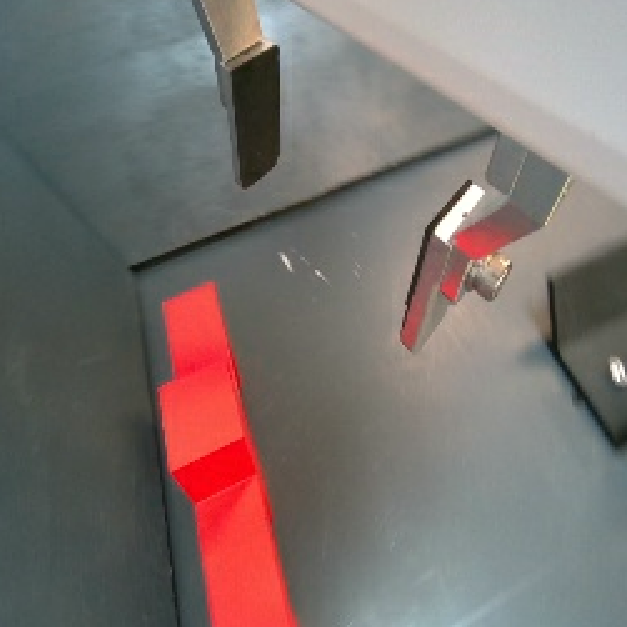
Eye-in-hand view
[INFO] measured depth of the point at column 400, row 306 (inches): 11.9
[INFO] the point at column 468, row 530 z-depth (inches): 9.1
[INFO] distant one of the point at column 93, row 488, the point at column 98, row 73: point at column 98, row 73
